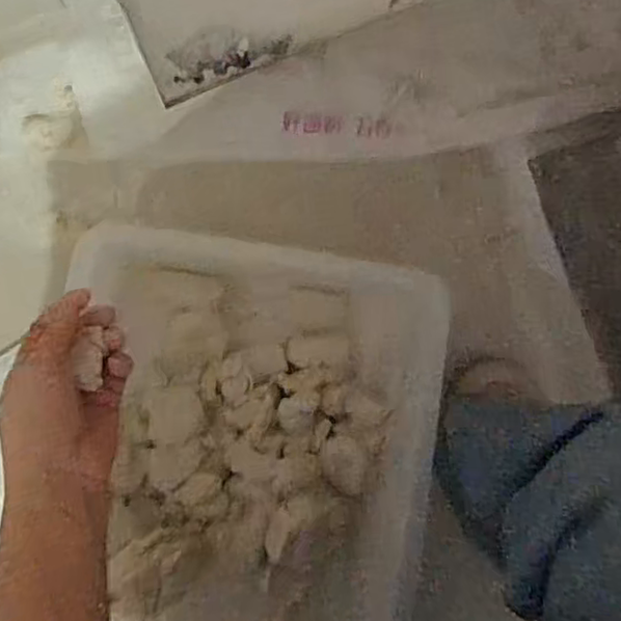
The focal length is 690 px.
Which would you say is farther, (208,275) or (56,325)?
(208,275)

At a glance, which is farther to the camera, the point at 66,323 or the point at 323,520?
the point at 323,520

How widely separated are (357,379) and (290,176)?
0.727ft

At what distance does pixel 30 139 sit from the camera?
65.9 cm

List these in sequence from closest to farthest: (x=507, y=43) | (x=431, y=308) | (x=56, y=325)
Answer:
1. (x=56, y=325)
2. (x=431, y=308)
3. (x=507, y=43)

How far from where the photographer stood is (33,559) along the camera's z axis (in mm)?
408

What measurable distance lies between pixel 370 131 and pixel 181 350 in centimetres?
29.6

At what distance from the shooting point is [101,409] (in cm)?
45.4

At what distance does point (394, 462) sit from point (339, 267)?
191 mm

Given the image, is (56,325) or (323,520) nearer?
(56,325)

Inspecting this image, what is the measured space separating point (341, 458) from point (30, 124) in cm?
44.1

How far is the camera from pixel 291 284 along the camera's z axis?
0.696 metres

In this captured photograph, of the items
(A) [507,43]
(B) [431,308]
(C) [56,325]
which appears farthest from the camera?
(A) [507,43]

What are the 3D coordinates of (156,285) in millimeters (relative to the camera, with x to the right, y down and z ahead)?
(-152, -26, 676)

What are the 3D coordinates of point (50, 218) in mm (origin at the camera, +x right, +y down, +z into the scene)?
(-262, -93, 682)

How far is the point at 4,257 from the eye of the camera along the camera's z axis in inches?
27.22

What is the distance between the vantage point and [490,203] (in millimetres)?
748

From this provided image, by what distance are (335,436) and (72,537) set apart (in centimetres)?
30.5

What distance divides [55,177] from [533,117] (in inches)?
19.51

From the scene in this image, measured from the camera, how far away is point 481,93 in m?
0.717

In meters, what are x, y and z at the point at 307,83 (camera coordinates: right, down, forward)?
(-0.003, -0.229, 0.682)

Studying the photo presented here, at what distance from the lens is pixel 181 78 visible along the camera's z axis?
0.429 metres

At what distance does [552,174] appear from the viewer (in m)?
0.721
